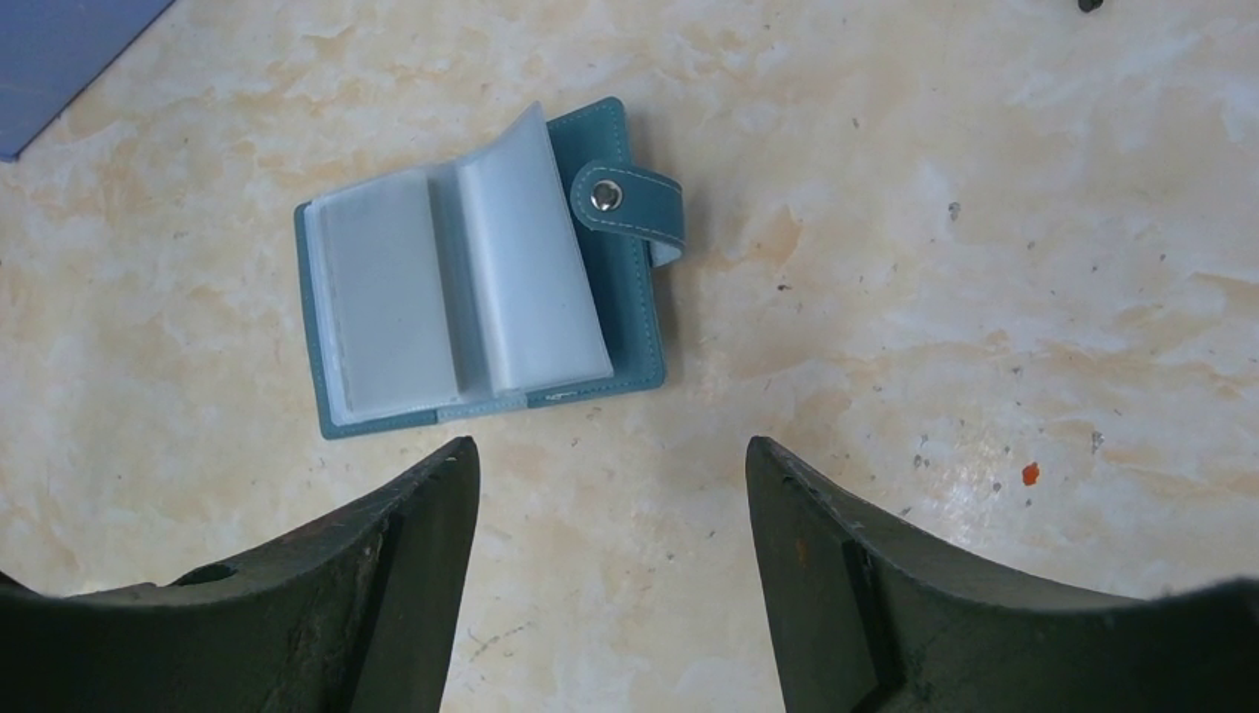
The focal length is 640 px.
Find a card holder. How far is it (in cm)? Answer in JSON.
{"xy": [478, 311], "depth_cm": 24.7}
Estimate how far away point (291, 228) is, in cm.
28.5
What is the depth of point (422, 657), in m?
0.105
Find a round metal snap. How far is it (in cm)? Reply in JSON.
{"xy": [605, 193], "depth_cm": 20.0}
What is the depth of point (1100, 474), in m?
0.198
